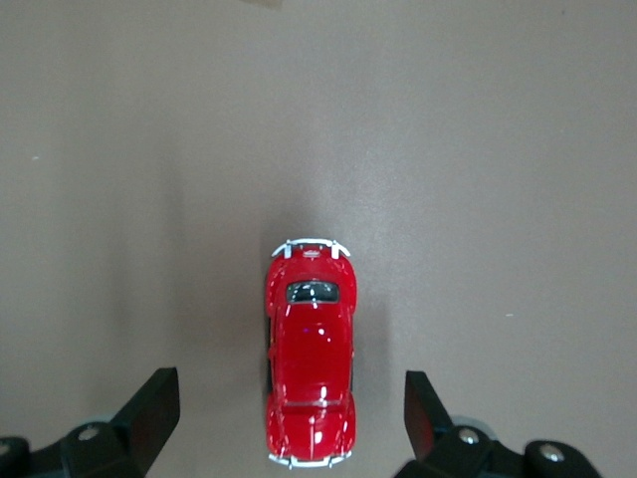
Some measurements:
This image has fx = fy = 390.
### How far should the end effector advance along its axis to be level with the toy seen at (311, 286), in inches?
0.6 in

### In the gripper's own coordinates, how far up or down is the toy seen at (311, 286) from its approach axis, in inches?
up 1.5 in

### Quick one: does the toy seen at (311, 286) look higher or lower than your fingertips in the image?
higher

